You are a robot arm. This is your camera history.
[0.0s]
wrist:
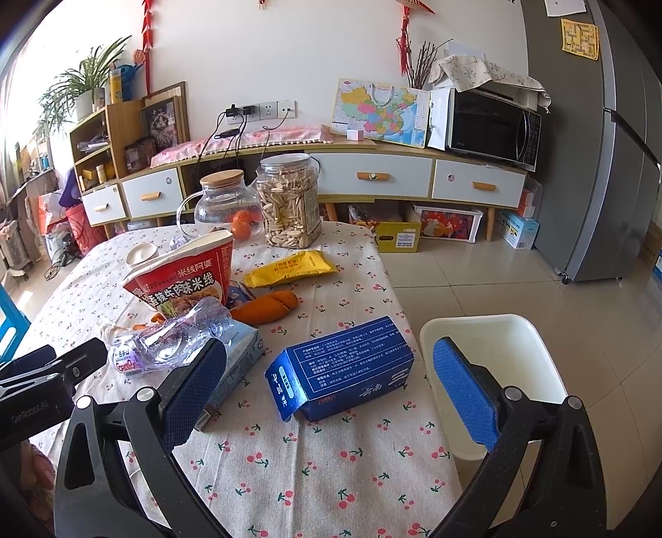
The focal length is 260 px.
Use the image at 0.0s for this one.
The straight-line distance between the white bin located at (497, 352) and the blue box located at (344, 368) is 14.1 inches.
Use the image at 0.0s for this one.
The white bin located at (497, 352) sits 15.2 inches from the camera.
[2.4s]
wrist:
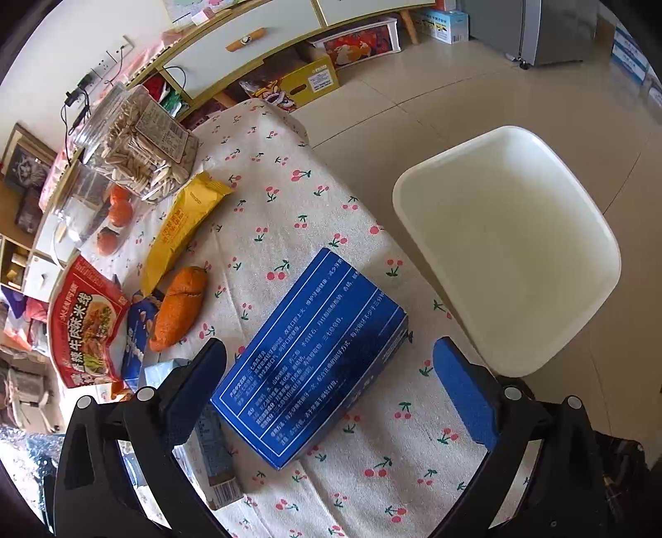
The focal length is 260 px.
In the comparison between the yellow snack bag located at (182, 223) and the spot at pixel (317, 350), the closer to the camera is the spot at pixel (317, 350).
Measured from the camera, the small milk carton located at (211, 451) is 5.2 inches away.
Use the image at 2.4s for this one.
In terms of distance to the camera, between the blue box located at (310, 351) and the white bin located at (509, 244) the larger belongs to the white bin.
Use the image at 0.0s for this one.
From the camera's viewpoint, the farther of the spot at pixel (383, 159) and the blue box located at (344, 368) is the spot at pixel (383, 159).
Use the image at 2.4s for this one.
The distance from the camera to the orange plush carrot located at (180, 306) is 7.0 inches.
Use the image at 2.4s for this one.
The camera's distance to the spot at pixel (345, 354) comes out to 4.5 inches.
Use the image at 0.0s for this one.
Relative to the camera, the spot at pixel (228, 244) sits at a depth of 10.1 inches.
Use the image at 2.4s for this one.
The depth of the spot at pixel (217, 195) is 7.8 inches.
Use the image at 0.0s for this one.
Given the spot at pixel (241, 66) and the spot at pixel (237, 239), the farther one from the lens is the spot at pixel (241, 66).
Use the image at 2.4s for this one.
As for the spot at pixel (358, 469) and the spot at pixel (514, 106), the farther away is the spot at pixel (514, 106).
